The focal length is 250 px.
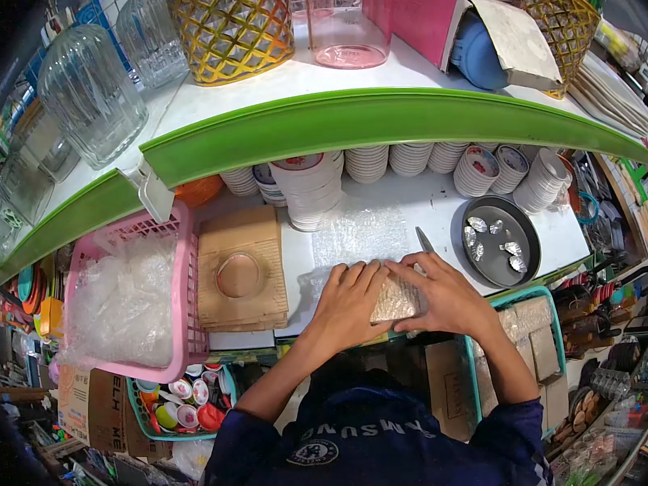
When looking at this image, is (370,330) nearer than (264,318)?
Yes

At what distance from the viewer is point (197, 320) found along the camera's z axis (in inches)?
15.23

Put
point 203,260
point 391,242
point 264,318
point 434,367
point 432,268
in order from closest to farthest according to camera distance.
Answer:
point 432,268 < point 264,318 < point 203,260 < point 391,242 < point 434,367

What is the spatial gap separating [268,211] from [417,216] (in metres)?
0.302

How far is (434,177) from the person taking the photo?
53.0 cm

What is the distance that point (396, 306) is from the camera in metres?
0.346

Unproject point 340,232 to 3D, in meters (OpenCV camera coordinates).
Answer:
(0.031, -0.019, 0.464)

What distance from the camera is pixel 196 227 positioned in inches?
18.80

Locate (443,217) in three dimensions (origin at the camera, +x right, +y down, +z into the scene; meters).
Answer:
(0.258, -0.056, 0.490)

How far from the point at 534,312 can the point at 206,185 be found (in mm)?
812

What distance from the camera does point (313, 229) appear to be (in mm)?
478

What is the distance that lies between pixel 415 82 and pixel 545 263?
572 millimetres

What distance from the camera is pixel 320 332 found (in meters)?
0.311

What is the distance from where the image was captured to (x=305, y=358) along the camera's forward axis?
0.305 metres

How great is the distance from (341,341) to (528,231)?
20.60 inches

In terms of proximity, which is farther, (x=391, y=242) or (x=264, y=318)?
(x=391, y=242)

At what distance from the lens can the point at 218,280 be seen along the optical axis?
0.406m

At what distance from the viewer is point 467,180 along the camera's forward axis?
461mm

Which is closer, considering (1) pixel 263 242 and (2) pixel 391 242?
(1) pixel 263 242

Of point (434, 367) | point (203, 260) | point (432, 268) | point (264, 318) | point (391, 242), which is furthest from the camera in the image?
point (434, 367)

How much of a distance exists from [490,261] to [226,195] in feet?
1.920

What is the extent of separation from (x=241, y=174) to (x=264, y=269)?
0.197 metres

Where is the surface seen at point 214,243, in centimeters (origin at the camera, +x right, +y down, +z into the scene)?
(-20.9, 0.1, 44.2)
